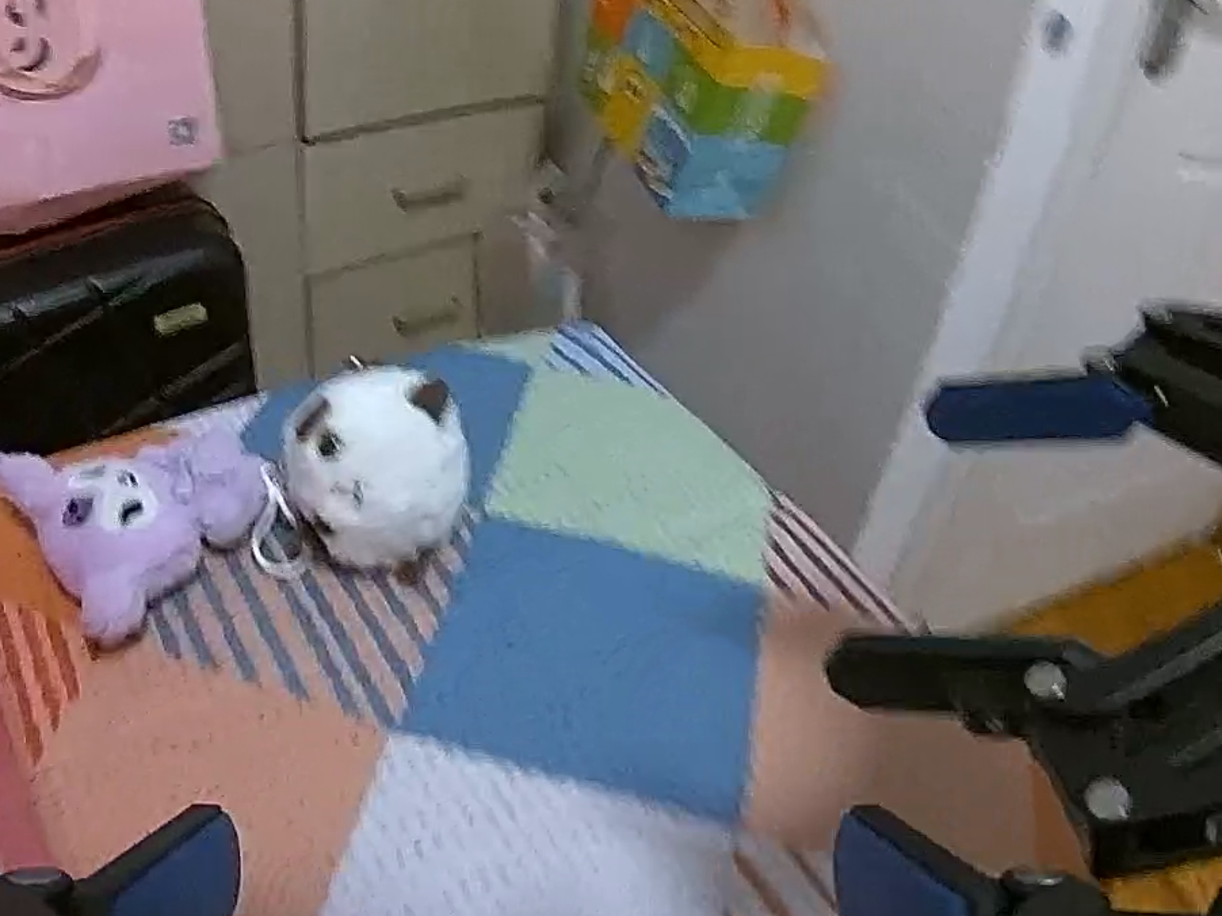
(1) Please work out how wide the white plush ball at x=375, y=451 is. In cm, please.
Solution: Around 7cm across.
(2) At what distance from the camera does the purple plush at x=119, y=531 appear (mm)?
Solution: I'd say 348mm.
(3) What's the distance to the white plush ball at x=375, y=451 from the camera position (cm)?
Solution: 35cm, roughly.
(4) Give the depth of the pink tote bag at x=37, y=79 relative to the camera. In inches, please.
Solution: About 28in from the camera.
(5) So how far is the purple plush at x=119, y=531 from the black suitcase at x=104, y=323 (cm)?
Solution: roughly 54cm
